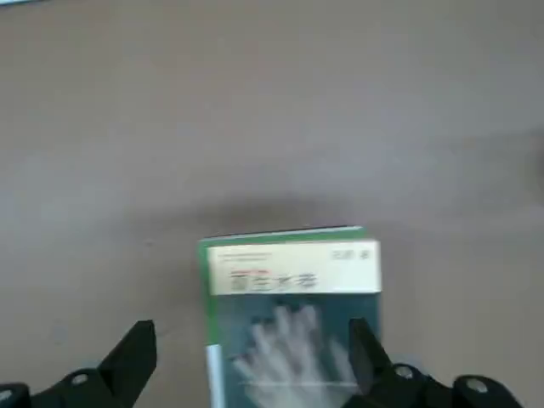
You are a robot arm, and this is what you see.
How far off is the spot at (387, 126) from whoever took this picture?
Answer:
0.370 meters.
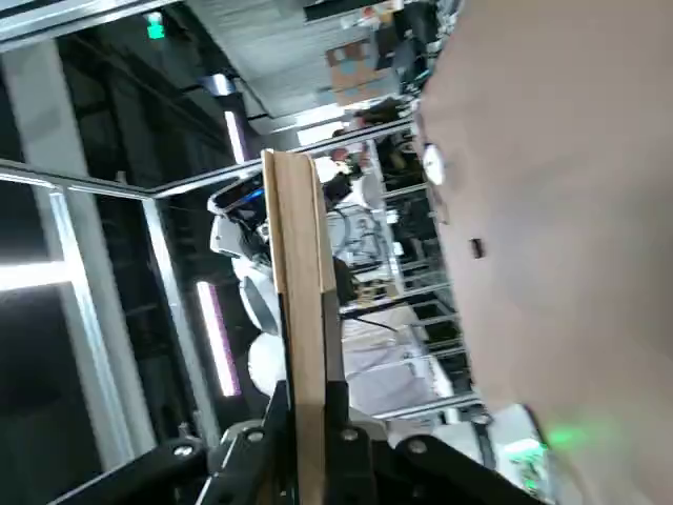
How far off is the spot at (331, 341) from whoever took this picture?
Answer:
0.143 meters.
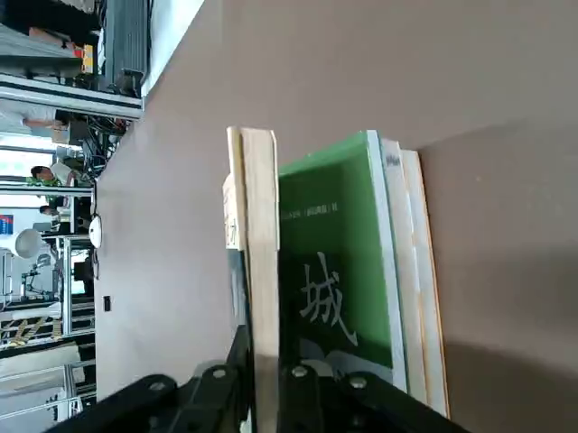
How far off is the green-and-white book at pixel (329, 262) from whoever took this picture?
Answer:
0.196 meters.
